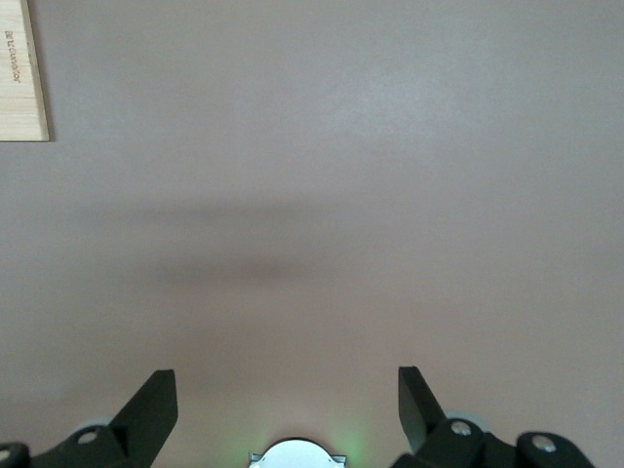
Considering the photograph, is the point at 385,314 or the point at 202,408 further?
the point at 202,408

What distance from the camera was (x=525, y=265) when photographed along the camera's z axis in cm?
62.3

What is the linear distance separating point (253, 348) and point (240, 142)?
1.169 feet

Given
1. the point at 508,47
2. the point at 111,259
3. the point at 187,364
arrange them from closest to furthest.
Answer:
the point at 508,47 < the point at 111,259 < the point at 187,364

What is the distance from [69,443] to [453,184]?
59.0cm

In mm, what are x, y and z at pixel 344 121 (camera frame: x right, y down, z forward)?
(47, -176, 581)

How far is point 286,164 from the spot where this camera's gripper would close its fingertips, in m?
0.469

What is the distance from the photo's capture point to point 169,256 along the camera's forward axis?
2.093ft

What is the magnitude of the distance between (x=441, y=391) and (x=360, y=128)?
48.7 cm

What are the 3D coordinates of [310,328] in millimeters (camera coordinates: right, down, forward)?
(-7, 162, 660)

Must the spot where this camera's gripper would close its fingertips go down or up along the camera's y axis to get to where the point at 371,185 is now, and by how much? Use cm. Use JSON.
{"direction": "up", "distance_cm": 13.9}

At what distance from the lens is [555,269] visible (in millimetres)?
624

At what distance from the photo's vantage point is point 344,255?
0.629 meters

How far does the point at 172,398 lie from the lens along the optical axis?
0.147 m

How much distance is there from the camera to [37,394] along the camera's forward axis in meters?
0.707

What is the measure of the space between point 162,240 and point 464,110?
20.74 inches

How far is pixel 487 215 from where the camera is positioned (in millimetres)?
607

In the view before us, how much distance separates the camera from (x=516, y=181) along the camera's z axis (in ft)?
1.947

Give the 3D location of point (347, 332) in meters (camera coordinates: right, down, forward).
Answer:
(0.058, 0.170, 0.660)

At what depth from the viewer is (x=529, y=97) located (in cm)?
56.4

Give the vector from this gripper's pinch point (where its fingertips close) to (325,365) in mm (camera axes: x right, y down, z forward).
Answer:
(30, 173, 512)

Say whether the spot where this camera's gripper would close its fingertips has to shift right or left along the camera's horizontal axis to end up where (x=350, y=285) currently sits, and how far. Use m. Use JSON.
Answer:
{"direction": "right", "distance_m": 0.072}

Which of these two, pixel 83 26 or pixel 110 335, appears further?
pixel 110 335

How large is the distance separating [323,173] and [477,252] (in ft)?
0.936

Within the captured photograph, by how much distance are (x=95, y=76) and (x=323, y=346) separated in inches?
22.58

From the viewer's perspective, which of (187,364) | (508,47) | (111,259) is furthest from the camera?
(187,364)
